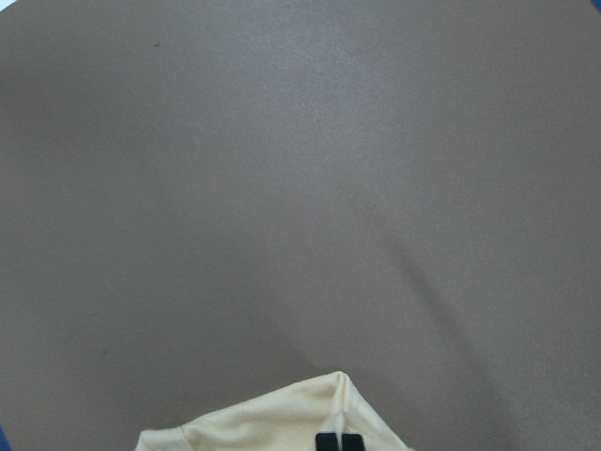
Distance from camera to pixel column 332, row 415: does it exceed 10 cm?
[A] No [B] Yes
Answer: B
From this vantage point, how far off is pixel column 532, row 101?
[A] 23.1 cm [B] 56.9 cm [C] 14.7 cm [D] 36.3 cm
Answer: A
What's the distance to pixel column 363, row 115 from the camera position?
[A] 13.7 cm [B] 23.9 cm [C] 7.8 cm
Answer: B
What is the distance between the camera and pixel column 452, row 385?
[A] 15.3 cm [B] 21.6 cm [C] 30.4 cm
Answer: B
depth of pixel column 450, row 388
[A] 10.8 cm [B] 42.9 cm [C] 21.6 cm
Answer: C
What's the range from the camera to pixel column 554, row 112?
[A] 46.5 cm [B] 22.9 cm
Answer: B
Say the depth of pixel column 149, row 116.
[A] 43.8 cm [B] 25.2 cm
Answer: B
